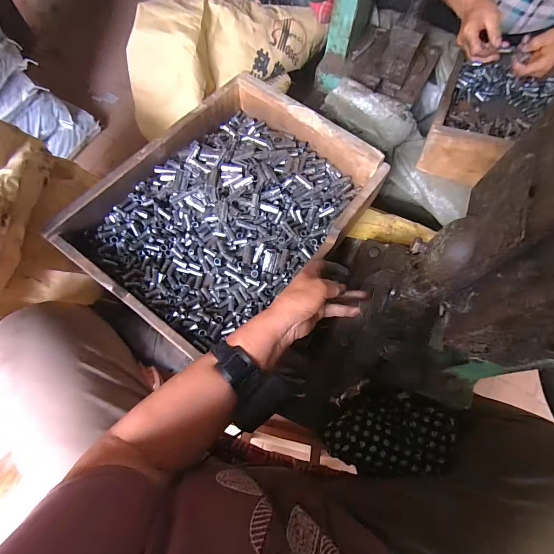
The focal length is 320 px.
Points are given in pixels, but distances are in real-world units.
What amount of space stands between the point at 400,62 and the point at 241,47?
15.31 inches

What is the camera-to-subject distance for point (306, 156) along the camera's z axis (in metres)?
0.575

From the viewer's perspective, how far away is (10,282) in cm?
47.0

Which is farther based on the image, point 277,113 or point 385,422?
point 277,113

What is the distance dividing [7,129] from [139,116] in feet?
1.305

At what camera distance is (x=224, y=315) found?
50.7 cm

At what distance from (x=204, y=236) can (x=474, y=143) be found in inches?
19.39

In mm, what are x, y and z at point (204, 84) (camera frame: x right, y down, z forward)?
(-173, -456, 750)

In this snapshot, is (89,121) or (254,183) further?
(89,121)

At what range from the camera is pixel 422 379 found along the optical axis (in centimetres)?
46.5

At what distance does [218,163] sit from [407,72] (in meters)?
0.442

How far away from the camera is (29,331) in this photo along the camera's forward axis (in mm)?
409

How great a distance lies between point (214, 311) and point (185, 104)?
1.802 feet

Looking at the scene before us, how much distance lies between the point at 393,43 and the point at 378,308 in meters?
0.534

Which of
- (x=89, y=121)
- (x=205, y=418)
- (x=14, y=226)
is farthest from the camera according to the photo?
(x=89, y=121)

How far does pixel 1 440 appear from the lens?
0.818m

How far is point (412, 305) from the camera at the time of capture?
426 mm

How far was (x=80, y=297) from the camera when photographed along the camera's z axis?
55.3 cm

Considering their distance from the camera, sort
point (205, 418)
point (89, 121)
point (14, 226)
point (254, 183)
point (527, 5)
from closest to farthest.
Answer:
1. point (205, 418)
2. point (14, 226)
3. point (254, 183)
4. point (527, 5)
5. point (89, 121)

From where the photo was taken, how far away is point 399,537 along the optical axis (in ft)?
1.329

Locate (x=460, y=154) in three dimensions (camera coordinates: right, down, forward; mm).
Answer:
(328, -220, 565)

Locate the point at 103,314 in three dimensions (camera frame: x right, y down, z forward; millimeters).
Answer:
(-280, 60, 511)

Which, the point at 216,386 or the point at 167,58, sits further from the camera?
the point at 167,58
